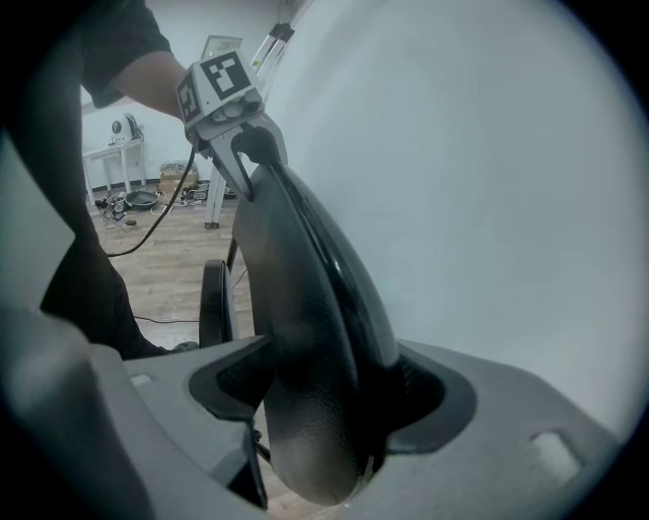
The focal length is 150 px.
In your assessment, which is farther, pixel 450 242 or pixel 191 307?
pixel 191 307

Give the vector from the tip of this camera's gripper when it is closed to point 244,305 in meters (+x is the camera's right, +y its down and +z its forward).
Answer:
(-0.566, 0.243, 0.861)

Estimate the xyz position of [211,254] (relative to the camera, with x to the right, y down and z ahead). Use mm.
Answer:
(-1007, -72, 1141)

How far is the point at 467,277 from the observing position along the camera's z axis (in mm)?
93

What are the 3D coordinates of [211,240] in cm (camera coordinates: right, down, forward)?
(-110.2, -21.5, 124.2)

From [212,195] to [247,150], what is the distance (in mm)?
1433

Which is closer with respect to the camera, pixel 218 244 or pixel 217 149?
pixel 217 149

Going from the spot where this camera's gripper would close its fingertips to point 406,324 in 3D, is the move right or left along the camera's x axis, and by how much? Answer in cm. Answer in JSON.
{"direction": "right", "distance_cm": 8.6}

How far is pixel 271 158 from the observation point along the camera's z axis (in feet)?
0.68

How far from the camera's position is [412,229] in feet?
0.44

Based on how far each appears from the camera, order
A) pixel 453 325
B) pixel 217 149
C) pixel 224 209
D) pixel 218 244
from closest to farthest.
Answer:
pixel 453 325, pixel 217 149, pixel 218 244, pixel 224 209

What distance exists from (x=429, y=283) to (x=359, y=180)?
6.19 inches

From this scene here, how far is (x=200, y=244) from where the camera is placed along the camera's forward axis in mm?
1166

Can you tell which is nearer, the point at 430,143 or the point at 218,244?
the point at 430,143

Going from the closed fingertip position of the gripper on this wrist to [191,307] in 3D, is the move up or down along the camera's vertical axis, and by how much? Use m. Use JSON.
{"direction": "down", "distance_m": 0.251}

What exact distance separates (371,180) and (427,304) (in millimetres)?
156

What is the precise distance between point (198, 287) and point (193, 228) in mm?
782

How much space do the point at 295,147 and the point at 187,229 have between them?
159.3 centimetres

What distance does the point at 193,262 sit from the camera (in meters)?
1.03

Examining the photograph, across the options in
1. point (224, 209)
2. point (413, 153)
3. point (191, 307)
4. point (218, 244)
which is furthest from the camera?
point (224, 209)

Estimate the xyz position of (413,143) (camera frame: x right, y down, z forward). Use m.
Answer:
(0.090, -0.125, 0.123)

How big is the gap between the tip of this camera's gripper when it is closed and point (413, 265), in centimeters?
10.6

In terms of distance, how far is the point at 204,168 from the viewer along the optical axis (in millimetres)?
1729

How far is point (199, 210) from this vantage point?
57.61 inches

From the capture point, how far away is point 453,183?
0.10 metres

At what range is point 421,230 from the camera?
12.7cm

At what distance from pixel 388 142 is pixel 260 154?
19.2cm
